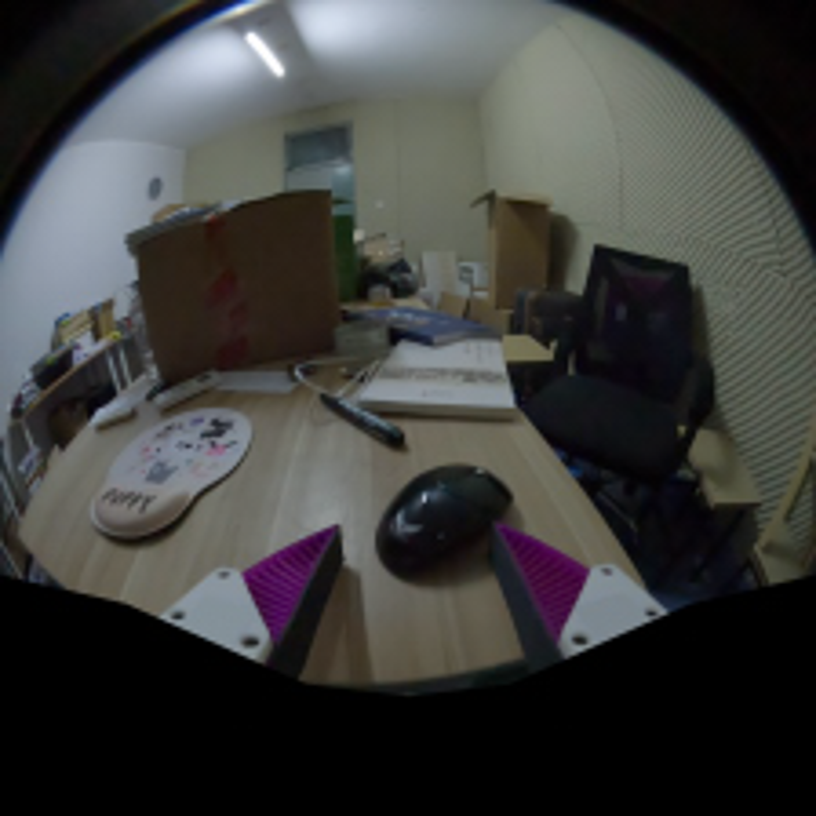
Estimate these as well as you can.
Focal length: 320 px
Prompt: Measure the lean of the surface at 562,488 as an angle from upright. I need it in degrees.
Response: 90°.

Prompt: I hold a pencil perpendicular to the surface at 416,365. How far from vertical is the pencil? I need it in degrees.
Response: 2°.

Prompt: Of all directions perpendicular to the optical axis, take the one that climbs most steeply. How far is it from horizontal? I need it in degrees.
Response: 61°.

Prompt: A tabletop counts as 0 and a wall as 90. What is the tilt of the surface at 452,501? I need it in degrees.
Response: 21°.

